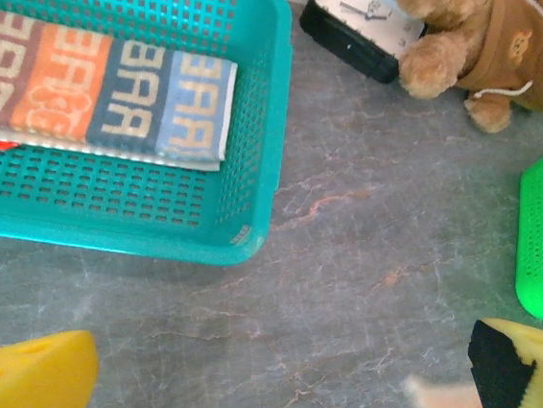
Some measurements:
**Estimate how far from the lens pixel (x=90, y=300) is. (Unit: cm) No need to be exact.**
33 cm.

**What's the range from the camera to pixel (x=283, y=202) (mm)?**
404 mm.

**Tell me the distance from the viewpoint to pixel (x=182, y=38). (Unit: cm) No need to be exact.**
39 cm.

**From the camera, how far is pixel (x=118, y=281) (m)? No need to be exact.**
0.34 m.

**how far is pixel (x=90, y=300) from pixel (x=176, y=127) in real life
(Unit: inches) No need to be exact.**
7 in.

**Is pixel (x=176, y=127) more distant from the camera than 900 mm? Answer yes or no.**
No.

